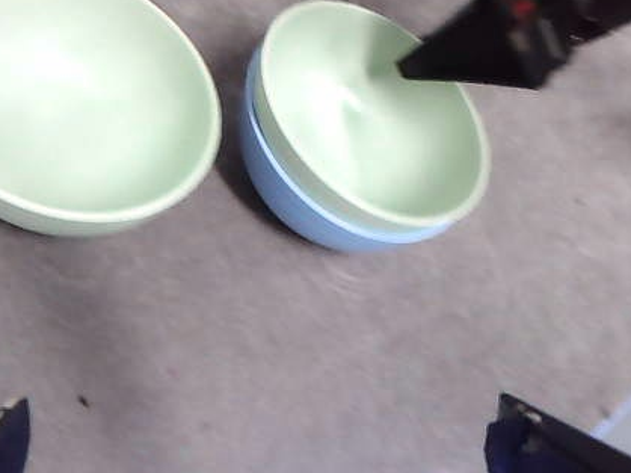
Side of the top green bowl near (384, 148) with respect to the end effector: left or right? right
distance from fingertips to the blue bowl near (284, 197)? around 24.0 cm
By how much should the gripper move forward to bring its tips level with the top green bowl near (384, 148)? around 31.6 cm
